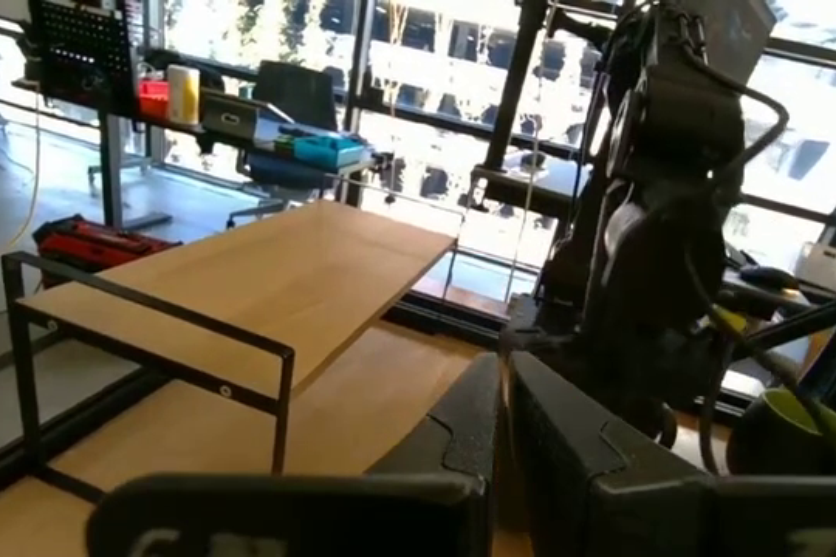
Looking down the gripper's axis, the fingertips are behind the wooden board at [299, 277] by 0.33 meters.
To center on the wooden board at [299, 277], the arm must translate left.
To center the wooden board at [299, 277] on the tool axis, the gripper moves 0.15 meters to the left and 0.09 meters down.
